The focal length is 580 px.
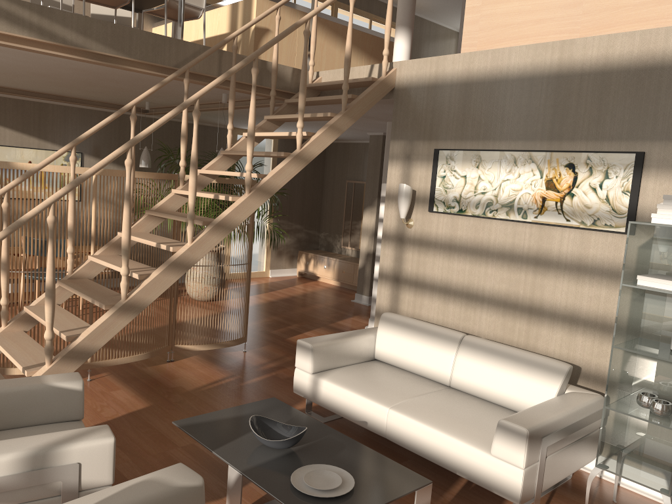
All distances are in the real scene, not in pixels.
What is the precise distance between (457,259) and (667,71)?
1807mm

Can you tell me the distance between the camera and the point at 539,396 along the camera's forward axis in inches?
134

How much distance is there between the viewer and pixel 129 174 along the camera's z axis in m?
3.41

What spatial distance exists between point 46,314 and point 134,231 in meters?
1.32

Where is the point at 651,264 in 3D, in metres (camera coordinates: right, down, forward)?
(1.70, 0.07, 3.14)

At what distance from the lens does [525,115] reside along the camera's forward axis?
13.0 feet

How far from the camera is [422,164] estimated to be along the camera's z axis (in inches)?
181

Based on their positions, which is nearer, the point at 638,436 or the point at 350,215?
the point at 638,436

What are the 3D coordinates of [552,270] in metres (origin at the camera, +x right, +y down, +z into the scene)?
(1.43, 0.12, 3.84)

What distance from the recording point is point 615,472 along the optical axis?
2963 mm

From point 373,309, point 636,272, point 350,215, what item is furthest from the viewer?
point 350,215

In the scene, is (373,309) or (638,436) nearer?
(638,436)

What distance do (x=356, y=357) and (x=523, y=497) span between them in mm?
1637

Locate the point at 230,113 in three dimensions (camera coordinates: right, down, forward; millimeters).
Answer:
(-886, -1155, 4865)

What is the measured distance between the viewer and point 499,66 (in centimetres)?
409

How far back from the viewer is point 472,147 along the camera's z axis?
4.27m

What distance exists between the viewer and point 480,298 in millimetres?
4250

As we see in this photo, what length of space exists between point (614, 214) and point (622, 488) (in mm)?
1639

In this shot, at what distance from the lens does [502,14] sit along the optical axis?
169 inches

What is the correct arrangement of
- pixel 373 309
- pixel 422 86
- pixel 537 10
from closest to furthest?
1. pixel 537 10
2. pixel 422 86
3. pixel 373 309

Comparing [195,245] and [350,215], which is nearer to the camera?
[195,245]

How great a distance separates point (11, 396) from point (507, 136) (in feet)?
11.1

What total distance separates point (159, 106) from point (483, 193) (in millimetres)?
5003
